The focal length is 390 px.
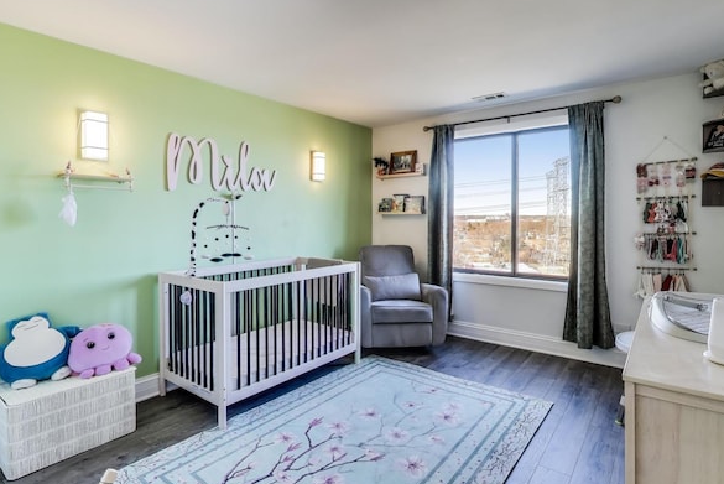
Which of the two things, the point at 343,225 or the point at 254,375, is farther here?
the point at 343,225

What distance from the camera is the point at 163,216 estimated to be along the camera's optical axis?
285cm

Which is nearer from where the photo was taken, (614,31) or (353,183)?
(614,31)

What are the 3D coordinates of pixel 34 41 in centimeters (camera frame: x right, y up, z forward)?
(-188, 115, 223)

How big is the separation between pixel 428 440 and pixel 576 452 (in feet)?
2.55

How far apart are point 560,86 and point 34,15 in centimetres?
357

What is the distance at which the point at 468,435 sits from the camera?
2284mm

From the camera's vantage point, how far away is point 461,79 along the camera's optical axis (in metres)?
3.09

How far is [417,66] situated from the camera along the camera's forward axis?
2798 millimetres

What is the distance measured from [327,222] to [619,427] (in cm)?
295

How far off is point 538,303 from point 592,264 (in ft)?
2.07

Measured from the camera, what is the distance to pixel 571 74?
302cm

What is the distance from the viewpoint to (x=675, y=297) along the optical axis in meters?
1.95

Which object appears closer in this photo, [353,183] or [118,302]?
[118,302]

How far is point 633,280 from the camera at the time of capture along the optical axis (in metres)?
3.28

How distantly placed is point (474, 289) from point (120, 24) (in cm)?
359

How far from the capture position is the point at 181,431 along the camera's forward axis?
7.58 ft

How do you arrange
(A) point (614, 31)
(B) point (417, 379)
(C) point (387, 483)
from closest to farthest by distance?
(C) point (387, 483)
(A) point (614, 31)
(B) point (417, 379)

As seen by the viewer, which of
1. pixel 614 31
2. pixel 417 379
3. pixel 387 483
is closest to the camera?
pixel 387 483

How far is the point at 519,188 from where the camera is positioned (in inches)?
153

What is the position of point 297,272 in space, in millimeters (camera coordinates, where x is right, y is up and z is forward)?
(-459, -220, 2804)

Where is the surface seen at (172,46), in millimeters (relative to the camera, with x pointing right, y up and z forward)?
(-1178, 1216, 2431)

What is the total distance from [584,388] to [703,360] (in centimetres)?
206
